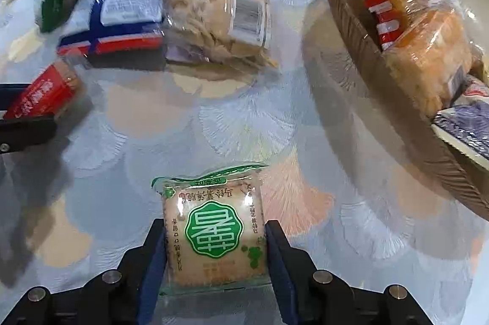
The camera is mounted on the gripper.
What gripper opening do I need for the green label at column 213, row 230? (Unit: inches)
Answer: 0.9
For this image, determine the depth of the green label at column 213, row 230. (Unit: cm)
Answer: 10.5
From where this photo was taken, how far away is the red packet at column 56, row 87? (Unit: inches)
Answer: 5.3
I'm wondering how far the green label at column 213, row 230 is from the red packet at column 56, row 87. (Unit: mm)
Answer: 125
